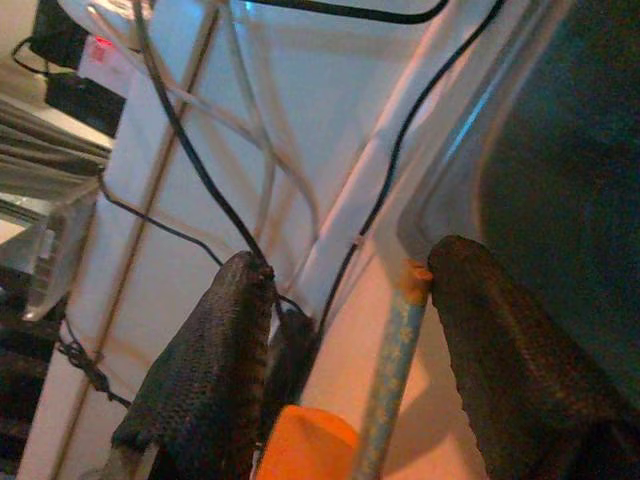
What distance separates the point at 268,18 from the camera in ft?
1.00

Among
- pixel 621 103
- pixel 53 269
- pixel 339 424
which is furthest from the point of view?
pixel 53 269

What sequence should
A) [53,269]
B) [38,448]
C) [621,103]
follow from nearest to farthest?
[621,103], [53,269], [38,448]

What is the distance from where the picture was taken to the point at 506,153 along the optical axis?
264 mm

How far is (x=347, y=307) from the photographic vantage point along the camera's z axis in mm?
363

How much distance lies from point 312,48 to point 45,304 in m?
0.31

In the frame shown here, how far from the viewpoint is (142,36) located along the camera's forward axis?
0.29m

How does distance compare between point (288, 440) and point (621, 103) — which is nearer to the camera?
point (288, 440)

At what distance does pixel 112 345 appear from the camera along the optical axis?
1.416 feet

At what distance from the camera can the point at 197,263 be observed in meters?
0.38

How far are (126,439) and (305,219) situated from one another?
1.101ft

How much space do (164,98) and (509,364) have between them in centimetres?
28.1

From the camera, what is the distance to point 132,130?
32.2cm

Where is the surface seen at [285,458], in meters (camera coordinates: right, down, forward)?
(-0.020, 0.115, 0.216)

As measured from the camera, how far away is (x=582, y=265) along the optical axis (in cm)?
24.1

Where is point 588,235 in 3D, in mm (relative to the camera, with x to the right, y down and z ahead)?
(168, -5, 256)

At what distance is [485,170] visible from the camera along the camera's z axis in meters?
0.26

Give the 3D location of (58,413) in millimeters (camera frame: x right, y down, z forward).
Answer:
(-294, 188, 448)

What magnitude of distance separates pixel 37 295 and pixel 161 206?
0.13m

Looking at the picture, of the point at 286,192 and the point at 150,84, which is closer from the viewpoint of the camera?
the point at 150,84

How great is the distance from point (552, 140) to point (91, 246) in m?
0.38

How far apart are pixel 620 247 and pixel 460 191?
0.11 meters

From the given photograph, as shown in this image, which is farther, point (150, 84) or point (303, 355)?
point (303, 355)
